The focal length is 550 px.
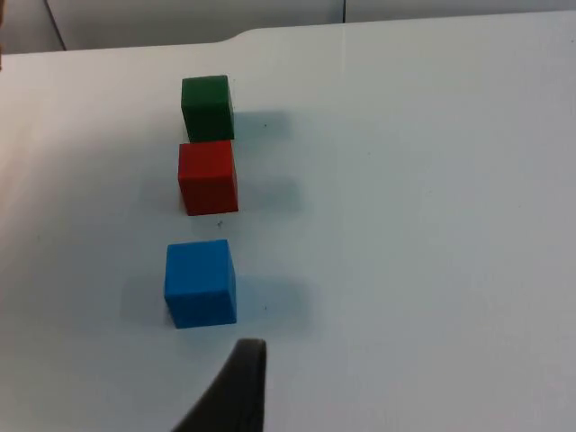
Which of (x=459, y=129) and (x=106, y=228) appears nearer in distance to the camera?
(x=106, y=228)

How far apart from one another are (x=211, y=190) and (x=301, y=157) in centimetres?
12.0

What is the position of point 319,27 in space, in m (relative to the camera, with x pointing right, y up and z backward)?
(0.044, 0.279, -0.752)

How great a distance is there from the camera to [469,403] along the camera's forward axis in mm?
391

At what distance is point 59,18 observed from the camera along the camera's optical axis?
2.528ft

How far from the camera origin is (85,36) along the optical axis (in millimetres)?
792

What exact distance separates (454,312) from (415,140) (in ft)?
0.710

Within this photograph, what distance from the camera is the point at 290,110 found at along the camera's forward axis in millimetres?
633

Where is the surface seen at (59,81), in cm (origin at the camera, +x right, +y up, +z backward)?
(-28.4, 18.8, -69.3)

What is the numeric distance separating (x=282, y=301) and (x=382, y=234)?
116mm

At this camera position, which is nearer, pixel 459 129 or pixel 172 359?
pixel 172 359

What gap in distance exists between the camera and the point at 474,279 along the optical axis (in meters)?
0.463

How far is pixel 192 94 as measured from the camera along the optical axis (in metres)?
0.573

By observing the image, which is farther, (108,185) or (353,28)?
(353,28)

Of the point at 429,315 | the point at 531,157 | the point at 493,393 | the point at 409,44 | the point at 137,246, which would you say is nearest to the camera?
the point at 493,393

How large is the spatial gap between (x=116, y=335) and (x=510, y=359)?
0.306 metres

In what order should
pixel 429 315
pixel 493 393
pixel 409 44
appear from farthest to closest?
pixel 409 44, pixel 429 315, pixel 493 393

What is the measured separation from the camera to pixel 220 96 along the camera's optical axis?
568mm

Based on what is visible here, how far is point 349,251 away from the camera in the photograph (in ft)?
1.606

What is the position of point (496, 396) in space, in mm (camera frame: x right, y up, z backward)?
(149, -117, -394)

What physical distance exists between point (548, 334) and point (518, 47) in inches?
16.55

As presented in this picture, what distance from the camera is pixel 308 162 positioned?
57.2 centimetres

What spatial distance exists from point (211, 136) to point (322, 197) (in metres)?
0.149
